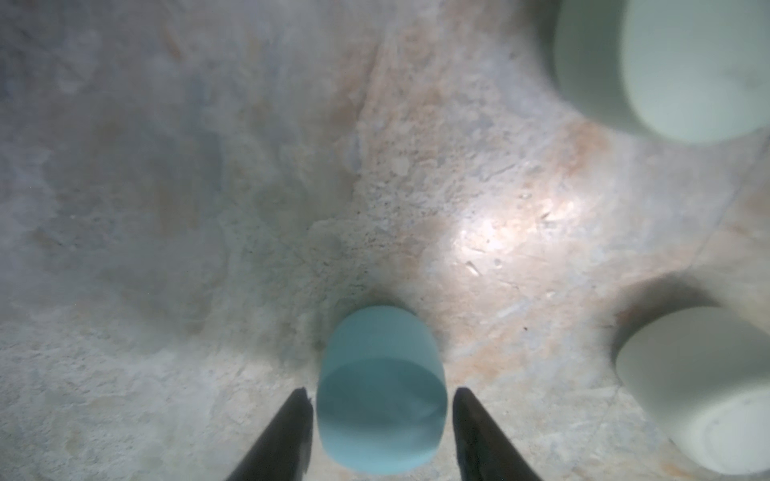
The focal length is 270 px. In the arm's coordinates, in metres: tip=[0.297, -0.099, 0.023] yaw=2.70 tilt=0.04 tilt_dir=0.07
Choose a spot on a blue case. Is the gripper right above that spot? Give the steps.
Blue case: at (379, 391)
Going straight down, the gripper lands at: (380, 398)
Error right in the image ≈ 0.000 m
Error up in the image ≈ 0.020 m
Image right, in the arm's axes = (cos(yaw), sin(yaw)) = (cos(2.70), sin(2.70)) = (-0.904, 0.427)
Image up, in the arm's axes = (-sin(yaw), cos(yaw)) = (-0.427, -0.904)
Move = error right * image right + error up * image up = 0.000 * (-0.904, 0.427) + 0.020 * (-0.427, -0.904) = (-0.009, -0.018) m
Goal = tip + move = (0.297, -0.099) + (-0.009, -0.018) = (0.288, -0.117) m
Length of the move = sqrt((-0.009)^2 + (-0.018)^2) = 0.02012 m
Lined up (within 0.02 m)? 0.02012 >= 0.02, so no
